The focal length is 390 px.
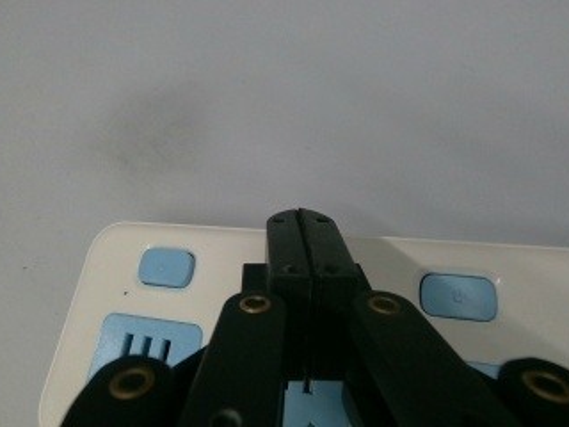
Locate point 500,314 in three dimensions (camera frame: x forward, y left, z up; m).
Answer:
(0.100, -0.054, -0.025)

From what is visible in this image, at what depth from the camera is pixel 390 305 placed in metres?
0.071

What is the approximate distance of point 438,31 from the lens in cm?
17.2

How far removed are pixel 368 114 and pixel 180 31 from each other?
0.117m

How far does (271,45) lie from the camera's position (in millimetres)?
188

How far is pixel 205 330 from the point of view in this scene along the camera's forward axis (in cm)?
11.1

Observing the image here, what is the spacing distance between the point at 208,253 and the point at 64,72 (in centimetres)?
16.6

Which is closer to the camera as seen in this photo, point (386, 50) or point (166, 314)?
point (166, 314)

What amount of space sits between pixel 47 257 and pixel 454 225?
168mm

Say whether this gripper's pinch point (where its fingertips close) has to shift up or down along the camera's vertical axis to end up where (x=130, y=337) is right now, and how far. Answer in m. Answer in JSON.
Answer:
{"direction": "down", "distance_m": 0.031}

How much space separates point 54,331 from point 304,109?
140 mm

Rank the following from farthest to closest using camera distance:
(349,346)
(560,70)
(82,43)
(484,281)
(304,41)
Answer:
(82,43) → (304,41) → (560,70) → (484,281) → (349,346)

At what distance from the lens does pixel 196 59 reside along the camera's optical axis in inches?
7.67

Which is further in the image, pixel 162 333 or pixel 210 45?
pixel 210 45

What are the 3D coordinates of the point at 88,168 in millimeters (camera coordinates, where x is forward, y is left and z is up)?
(181, 95, 22)

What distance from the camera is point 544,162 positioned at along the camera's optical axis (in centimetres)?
14.1

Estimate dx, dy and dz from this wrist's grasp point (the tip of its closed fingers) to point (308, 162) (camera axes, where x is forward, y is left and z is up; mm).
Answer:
(47, -9, 27)

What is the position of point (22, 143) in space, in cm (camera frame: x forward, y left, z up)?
(19.7, 14.1, 3.8)

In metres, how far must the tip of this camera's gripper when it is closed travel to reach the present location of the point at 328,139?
0.064

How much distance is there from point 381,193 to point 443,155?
0.027m

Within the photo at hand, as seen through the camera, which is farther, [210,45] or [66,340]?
[210,45]

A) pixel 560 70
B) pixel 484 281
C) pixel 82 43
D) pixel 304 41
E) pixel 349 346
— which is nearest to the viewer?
pixel 349 346

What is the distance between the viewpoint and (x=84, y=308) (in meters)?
0.121

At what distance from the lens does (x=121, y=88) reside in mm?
198

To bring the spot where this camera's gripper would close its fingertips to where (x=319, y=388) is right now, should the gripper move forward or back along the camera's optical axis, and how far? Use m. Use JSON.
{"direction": "back", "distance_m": 0.033}

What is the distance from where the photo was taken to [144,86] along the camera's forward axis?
195mm

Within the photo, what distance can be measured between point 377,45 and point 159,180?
11.5 centimetres
